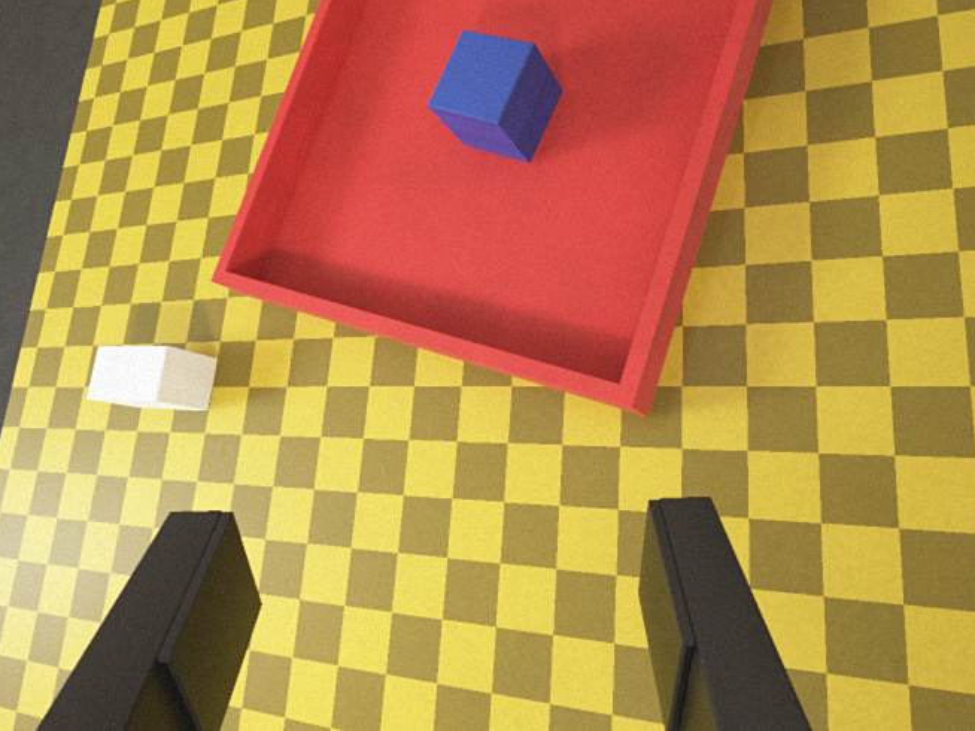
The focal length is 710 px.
Q1. How far past the fingertips, in the pointing direction, is the cube at pixel [497, 94]?
1: 50.5 cm 2: 13.8 cm 3: 26.4 cm 4: 7.2 cm
A1. 3: 26.4 cm

Q2. I need to line up with the tray at pixel [491, 220]. How far sideways? Use centimeters.
A2. right 0.2 cm

Q3. fingertips—the block at pixel [152, 378] distance?
1: 20.3 cm 2: 33.2 cm 3: 54.4 cm 4: 89.1 cm
A3. 2: 33.2 cm

Q4. Sideways, where's point [295, 223] compared to the fingertips?
1: right 11.2 cm 2: left 11.2 cm
A4. 2: left 11.2 cm

Q5. how far sideways is the cube at pixel [497, 94] from the tool tip
Use centimeters.
A5. right 0.6 cm

Q6. how far is point [164, 499] away from the gripper tips
1: 16.6 cm 2: 7.6 cm 3: 36.2 cm
A6. 3: 36.2 cm

